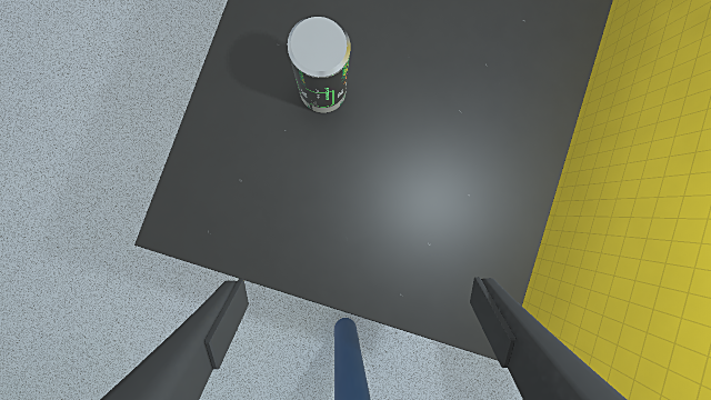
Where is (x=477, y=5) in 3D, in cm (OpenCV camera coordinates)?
(18.6, -29.8, 45.0)

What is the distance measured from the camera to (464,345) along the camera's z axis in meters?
0.430

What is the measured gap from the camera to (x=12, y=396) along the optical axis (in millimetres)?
1084

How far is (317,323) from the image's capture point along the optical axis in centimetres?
117.6

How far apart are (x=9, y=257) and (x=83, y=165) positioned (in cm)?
42.9

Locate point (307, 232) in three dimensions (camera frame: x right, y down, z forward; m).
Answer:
(-0.069, 0.047, 0.418)

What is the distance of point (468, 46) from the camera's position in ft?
1.464

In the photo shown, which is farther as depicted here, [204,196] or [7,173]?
[7,173]

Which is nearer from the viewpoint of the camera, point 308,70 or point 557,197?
point 308,70

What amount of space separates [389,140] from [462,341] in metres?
0.313

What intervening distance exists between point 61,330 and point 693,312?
67.64 inches

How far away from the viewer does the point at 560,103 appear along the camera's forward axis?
0.454 m

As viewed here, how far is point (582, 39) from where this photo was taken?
1.512 feet

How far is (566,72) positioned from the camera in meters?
0.457

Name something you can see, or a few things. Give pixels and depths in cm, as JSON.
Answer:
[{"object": "can", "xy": [320, 61], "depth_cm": 30.5}]

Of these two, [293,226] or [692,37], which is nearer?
[293,226]

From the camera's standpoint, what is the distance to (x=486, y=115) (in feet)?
1.458

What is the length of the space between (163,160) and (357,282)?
1086mm
